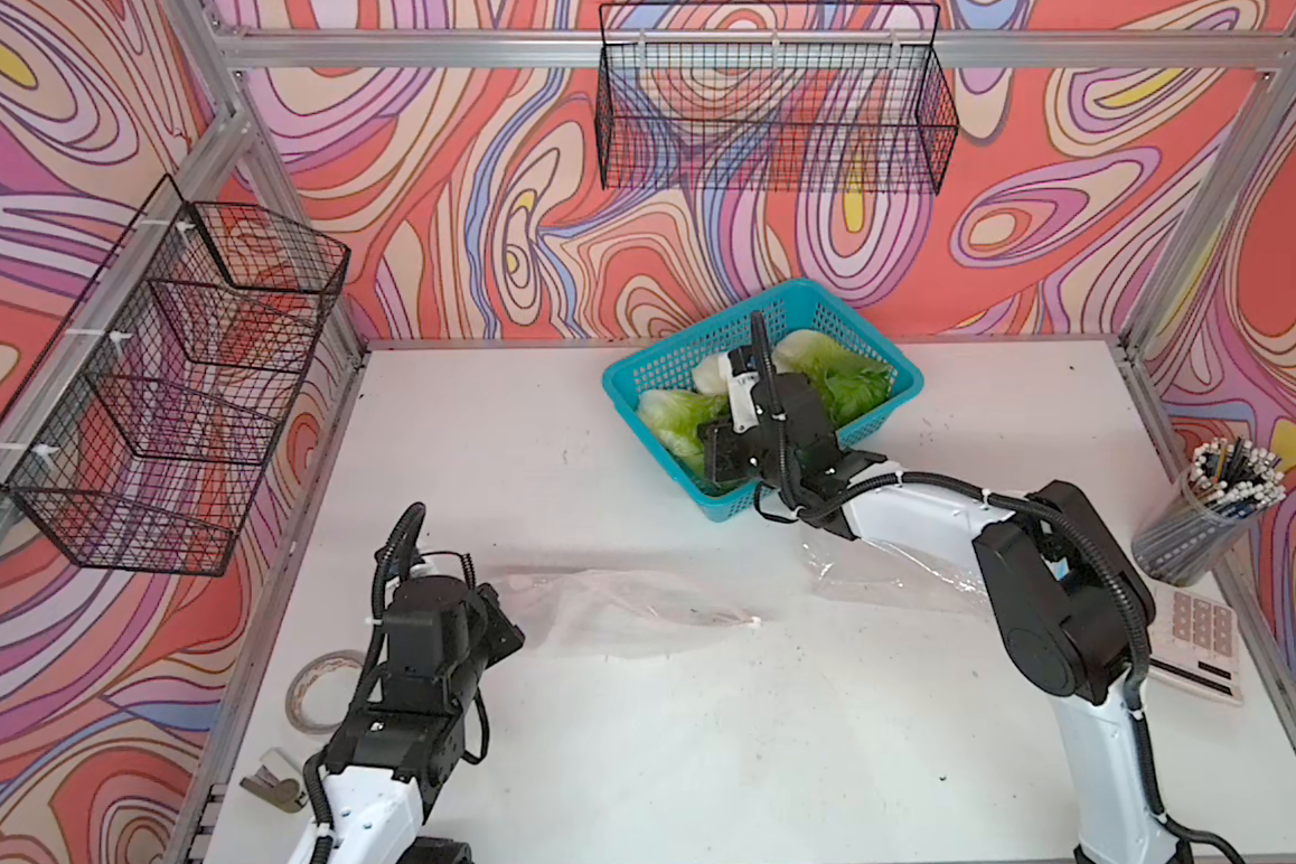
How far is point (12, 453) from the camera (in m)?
0.630
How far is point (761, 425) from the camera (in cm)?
80.6
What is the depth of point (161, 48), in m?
0.841
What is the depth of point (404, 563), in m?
0.708
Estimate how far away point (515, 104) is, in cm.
98.1
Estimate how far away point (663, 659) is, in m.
0.915
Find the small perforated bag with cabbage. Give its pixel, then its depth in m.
(619, 611), 0.756 m
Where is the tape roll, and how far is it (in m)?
(315, 663), 0.887 m
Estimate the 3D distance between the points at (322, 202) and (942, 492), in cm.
87.1
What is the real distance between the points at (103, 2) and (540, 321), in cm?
61.2
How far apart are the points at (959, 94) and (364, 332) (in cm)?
90.1
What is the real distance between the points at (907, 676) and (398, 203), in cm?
86.4
